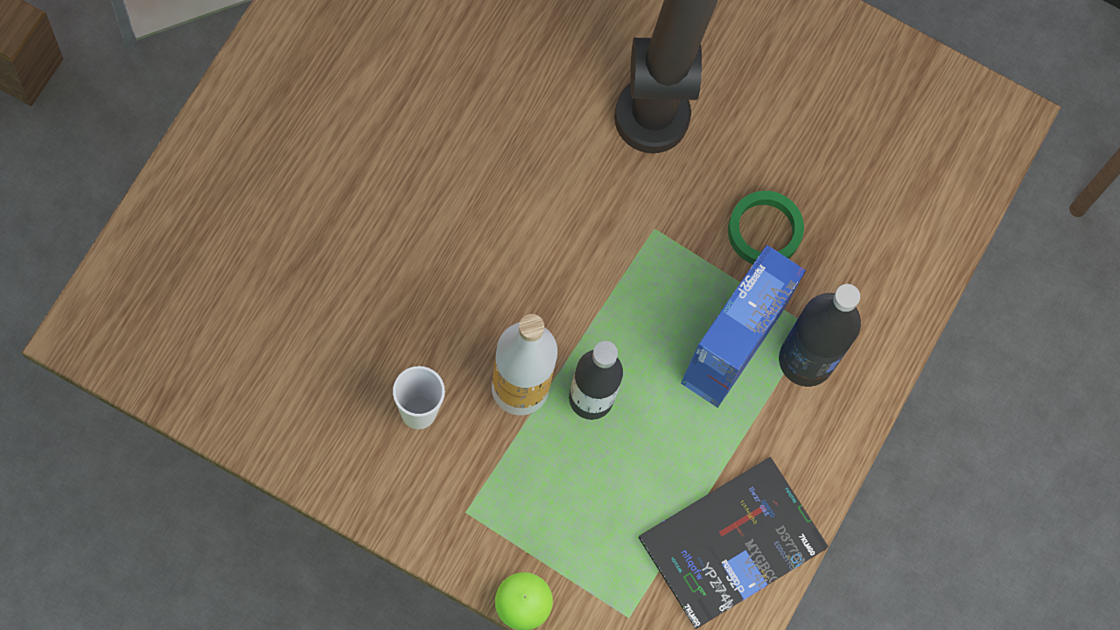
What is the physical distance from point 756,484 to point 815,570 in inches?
5.31

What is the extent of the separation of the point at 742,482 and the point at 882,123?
0.553m

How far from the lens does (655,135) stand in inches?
122.72

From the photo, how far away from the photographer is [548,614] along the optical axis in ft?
9.585

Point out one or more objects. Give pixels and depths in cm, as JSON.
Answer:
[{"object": "book", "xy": [732, 542], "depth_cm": 298.9}]

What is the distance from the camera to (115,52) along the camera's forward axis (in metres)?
3.877

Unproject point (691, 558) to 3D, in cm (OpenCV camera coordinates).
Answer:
(17.1, 31.6, 298.0)

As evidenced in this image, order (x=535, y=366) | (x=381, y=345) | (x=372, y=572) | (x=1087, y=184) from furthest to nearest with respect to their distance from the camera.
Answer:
1. (x=1087, y=184)
2. (x=372, y=572)
3. (x=381, y=345)
4. (x=535, y=366)

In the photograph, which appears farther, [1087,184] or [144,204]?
[1087,184]

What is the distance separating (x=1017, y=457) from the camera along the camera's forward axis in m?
3.782

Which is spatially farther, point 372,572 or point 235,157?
point 372,572

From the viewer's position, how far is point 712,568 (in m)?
2.978

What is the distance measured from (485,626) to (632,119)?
952mm

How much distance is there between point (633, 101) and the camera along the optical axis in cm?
312.9

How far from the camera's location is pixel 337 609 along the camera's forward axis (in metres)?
3.643

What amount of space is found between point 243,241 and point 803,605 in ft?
3.828

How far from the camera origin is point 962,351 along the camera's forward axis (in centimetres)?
382.6

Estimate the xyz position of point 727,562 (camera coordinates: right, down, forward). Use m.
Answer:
(0.217, 0.321, 2.981)
